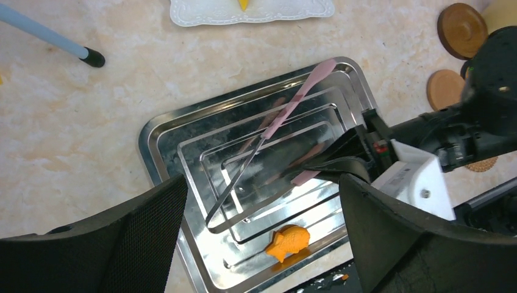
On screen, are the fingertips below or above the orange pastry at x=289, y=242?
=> above
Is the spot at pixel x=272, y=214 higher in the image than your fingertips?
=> no
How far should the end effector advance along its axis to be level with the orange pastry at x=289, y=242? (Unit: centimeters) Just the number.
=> 4.6
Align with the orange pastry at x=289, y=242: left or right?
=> right
